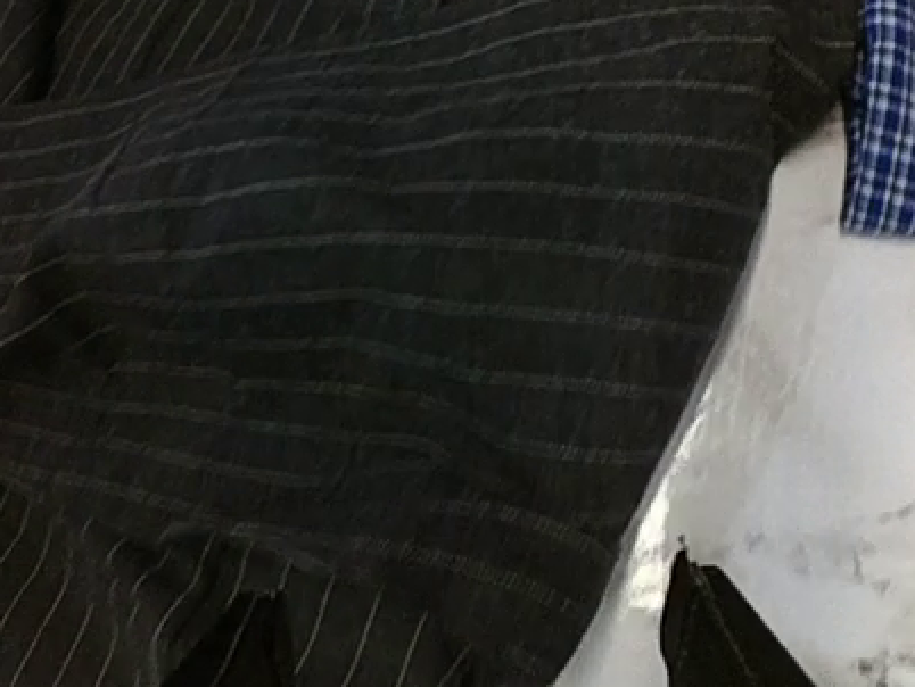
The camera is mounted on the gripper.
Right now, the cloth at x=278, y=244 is 10 cm from the gripper tips.
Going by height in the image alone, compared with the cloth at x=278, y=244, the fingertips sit lower.
